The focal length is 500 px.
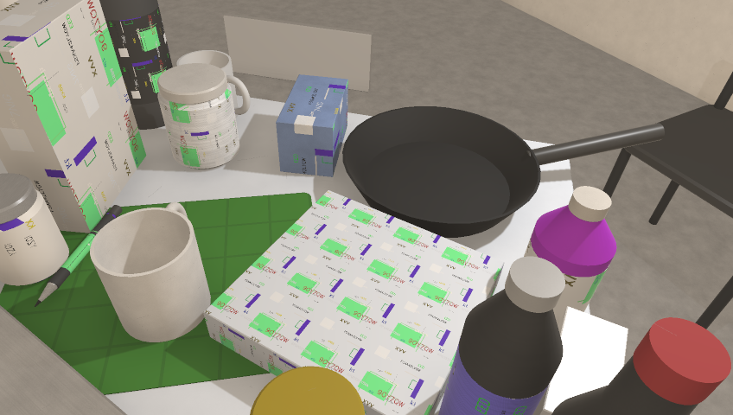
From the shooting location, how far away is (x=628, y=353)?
136.5 centimetres

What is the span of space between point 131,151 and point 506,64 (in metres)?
2.402

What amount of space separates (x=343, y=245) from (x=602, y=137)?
368 millimetres

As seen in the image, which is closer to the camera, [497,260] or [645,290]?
[497,260]

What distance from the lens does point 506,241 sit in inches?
22.52

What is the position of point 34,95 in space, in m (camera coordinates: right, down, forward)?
(-0.295, -0.099, 0.446)

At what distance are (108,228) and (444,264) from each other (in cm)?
30.7

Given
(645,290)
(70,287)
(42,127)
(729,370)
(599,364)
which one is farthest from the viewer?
(645,290)

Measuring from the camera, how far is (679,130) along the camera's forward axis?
1.363 m

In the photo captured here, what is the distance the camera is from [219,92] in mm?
596

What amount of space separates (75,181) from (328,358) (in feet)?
1.070

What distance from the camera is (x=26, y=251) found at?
46.8 cm

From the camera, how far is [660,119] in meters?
2.309

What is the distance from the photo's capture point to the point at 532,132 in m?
2.181

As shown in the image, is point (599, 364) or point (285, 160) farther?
point (285, 160)

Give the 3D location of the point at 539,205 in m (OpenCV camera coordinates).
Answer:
(0.215, -0.003, 0.622)

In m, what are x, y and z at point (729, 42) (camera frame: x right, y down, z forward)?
(1.652, -0.750, 2.291)

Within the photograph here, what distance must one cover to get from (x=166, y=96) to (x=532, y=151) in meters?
0.447

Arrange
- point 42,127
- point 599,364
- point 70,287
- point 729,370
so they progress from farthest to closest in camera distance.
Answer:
point 70,287
point 42,127
point 599,364
point 729,370

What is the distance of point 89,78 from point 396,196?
36.0 cm

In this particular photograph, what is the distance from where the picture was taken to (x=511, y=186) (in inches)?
25.06

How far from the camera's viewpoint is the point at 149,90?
0.678 m

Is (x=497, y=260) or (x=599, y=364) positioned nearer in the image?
(x=599, y=364)
